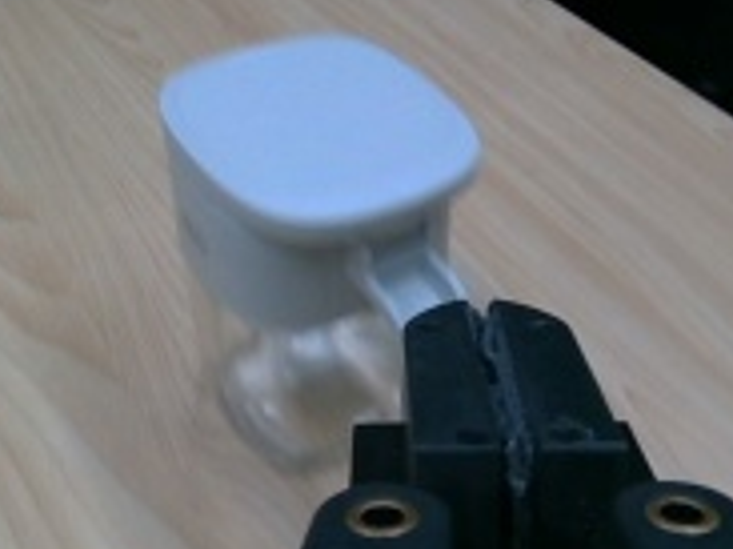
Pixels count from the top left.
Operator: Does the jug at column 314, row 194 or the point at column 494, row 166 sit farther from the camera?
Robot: point at column 494, row 166
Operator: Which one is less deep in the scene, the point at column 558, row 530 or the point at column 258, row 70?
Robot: point at column 558, row 530
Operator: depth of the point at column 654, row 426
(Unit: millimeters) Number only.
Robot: 310
